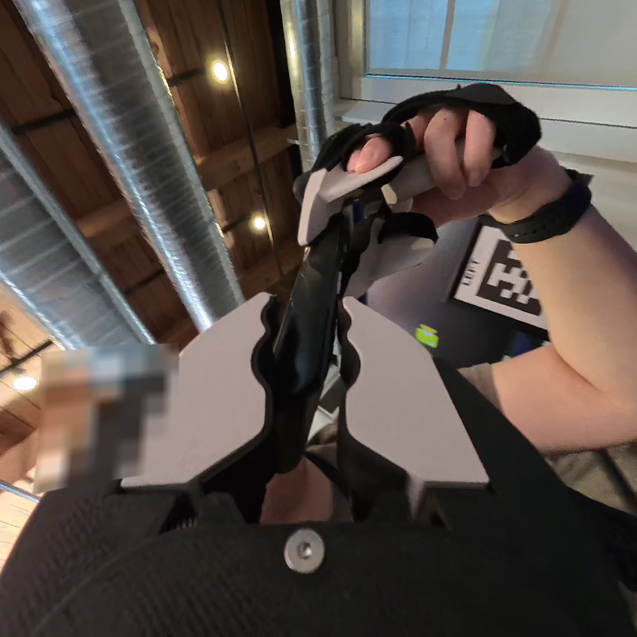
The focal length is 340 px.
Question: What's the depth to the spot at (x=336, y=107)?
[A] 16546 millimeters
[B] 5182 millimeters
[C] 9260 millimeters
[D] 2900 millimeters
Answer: [D] 2900 millimeters

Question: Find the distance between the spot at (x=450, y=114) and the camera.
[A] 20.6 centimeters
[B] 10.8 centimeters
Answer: [A] 20.6 centimeters

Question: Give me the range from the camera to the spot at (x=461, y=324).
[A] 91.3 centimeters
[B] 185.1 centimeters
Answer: [B] 185.1 centimeters

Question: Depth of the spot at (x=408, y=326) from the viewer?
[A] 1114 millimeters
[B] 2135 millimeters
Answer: [B] 2135 millimeters

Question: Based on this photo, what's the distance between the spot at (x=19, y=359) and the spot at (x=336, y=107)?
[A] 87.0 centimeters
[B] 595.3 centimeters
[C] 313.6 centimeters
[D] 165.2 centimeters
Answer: [C] 313.6 centimeters

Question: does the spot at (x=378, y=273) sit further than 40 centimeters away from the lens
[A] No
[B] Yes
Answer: [A] No

